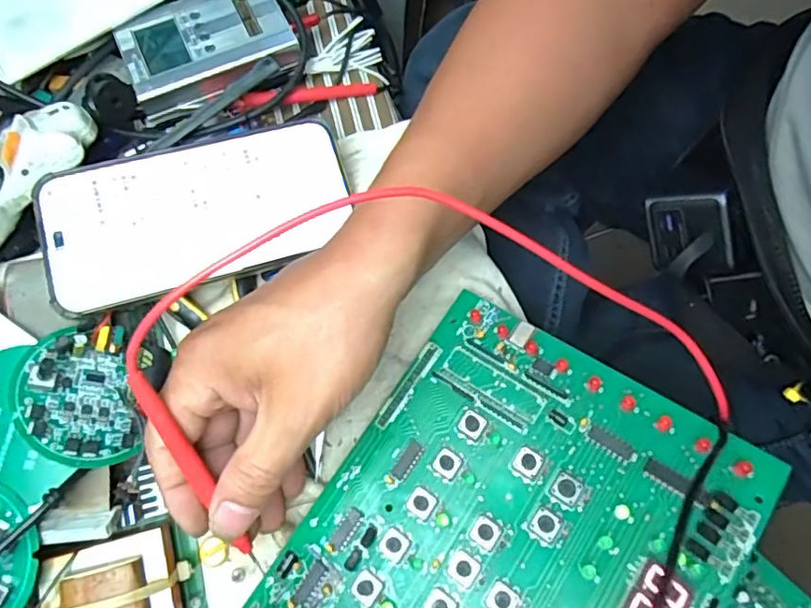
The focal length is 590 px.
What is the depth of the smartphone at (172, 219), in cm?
31.7
